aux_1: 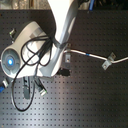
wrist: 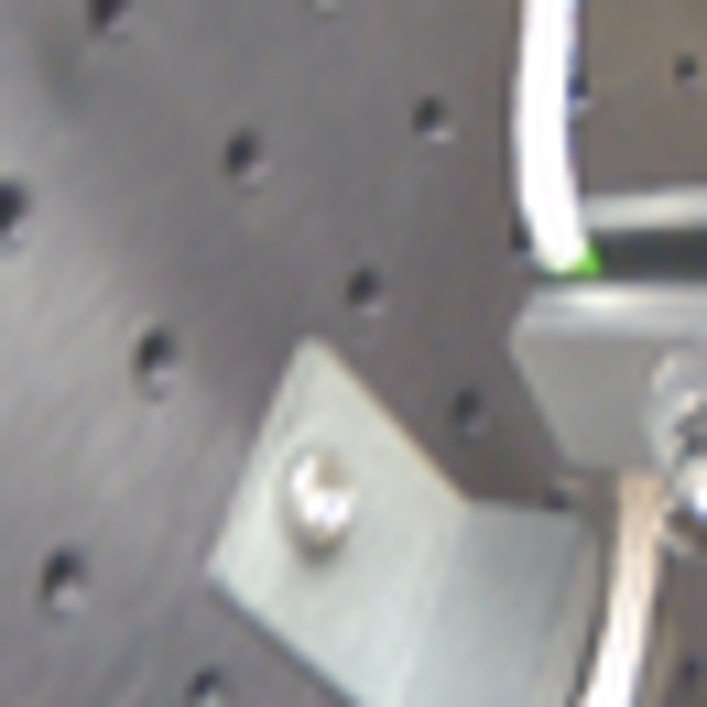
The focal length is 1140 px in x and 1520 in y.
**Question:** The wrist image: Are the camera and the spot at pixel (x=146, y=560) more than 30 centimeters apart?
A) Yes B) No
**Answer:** B

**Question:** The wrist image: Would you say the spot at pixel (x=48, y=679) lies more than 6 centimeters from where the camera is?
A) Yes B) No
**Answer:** A

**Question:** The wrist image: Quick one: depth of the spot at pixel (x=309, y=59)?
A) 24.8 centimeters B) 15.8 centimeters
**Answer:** B

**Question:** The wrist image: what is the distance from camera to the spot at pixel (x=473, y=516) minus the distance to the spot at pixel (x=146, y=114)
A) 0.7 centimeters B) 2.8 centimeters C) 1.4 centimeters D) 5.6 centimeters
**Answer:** B

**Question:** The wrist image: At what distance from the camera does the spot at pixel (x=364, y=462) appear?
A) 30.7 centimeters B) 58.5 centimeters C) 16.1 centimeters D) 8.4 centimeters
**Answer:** C

